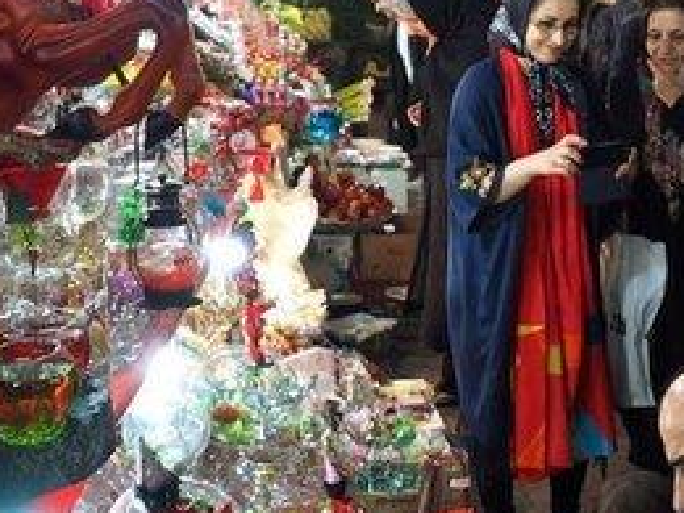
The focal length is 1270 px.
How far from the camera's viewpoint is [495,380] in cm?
327

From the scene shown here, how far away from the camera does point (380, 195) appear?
5.53 meters

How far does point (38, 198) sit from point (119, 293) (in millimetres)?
365

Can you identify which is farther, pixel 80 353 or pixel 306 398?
pixel 306 398

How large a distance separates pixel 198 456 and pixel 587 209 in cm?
162

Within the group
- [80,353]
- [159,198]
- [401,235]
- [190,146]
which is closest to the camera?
[80,353]

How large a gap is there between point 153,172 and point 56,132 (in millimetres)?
1390

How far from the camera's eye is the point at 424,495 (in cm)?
254

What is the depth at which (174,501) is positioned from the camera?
58.5 inches

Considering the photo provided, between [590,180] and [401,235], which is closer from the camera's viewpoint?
[590,180]

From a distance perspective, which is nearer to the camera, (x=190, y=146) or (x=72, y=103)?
(x=72, y=103)

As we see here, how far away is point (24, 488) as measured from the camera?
3.49 ft

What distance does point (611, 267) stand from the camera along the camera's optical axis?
3477 mm

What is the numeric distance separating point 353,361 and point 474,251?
42 centimetres

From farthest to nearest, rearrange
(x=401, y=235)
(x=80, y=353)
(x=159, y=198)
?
(x=401, y=235)
(x=159, y=198)
(x=80, y=353)

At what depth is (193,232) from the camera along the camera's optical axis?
2086 millimetres

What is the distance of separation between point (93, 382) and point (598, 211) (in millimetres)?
2393

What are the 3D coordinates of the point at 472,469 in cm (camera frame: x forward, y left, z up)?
(350, -36, -59)

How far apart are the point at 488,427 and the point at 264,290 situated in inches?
28.1

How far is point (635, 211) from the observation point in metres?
3.59

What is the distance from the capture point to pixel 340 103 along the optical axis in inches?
258

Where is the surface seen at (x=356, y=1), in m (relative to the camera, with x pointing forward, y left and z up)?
(11.82, -0.14, 2.36)

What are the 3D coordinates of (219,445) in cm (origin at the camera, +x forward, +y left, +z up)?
(227, 21, -33)
